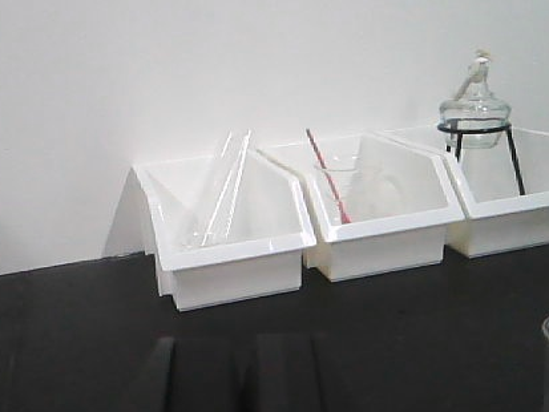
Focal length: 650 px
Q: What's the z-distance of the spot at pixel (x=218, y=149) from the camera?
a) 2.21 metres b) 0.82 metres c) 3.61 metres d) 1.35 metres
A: b
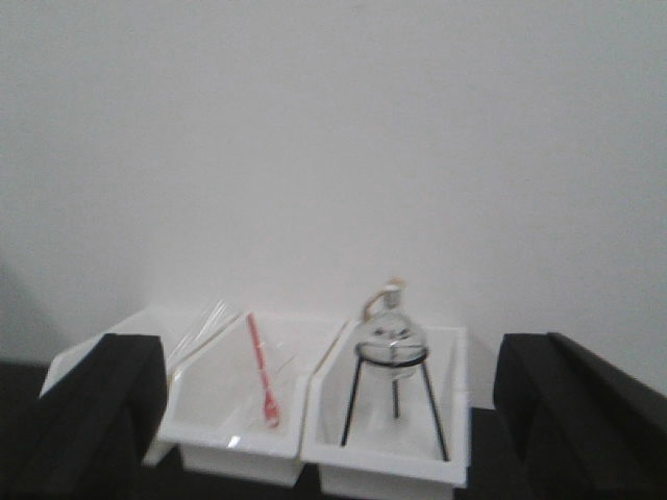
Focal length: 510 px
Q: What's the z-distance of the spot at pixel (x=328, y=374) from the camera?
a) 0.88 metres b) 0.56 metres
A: b
